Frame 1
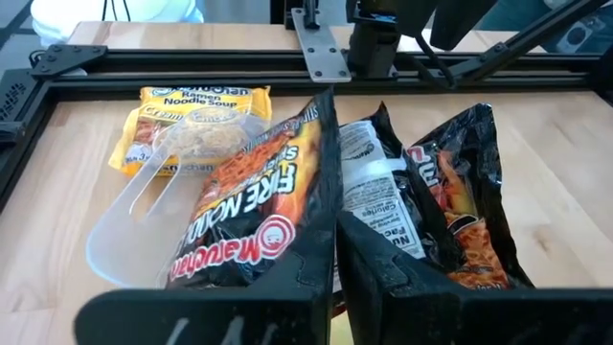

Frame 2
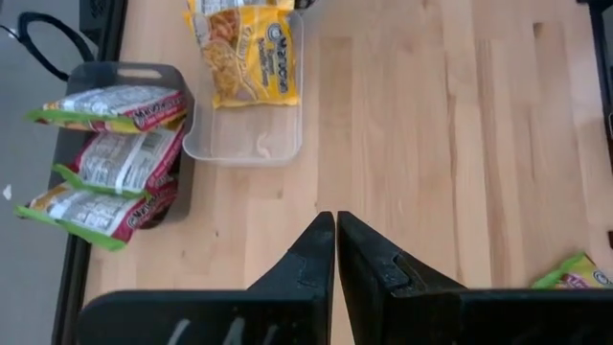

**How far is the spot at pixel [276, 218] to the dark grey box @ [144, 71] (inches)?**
Straight line: 9.8 inches.

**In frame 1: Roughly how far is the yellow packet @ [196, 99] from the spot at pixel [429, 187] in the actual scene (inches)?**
About 9.4 inches, straight-line.

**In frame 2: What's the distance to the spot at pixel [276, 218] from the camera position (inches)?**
Looks like 16.4 inches.

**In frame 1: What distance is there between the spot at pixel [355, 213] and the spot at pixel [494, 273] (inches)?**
About 2.7 inches apart.

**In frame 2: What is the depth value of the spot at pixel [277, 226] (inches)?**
Its depth is about 16.3 inches.

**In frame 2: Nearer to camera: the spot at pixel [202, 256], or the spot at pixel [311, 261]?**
The spot at pixel [311, 261] is in front.

